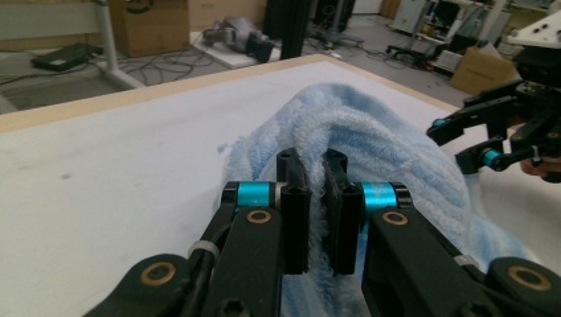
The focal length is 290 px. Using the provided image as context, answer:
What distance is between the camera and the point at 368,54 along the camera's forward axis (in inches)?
129.00

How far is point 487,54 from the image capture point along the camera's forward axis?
2449mm

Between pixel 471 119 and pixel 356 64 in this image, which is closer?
pixel 471 119

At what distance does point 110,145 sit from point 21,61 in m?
2.16

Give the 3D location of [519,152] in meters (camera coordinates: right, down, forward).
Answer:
(0.202, -0.005, 0.241)

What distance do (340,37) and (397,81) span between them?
3.597 ft

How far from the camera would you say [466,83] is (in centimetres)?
261.5

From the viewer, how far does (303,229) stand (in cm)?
8.4

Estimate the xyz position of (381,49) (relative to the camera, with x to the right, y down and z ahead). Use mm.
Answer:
(1209, -1308, 3425)

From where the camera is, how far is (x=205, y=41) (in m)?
2.47

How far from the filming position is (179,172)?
26.3 centimetres

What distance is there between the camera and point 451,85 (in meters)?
2.72

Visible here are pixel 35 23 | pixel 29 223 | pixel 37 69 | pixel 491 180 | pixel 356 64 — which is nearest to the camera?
pixel 29 223

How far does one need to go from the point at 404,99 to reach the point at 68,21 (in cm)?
174.2

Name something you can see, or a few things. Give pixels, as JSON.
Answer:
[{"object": "towel", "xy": [383, 152]}]

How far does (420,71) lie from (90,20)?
9.609ft

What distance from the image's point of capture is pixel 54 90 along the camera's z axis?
1.56 metres

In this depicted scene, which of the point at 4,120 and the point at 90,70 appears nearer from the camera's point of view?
the point at 4,120
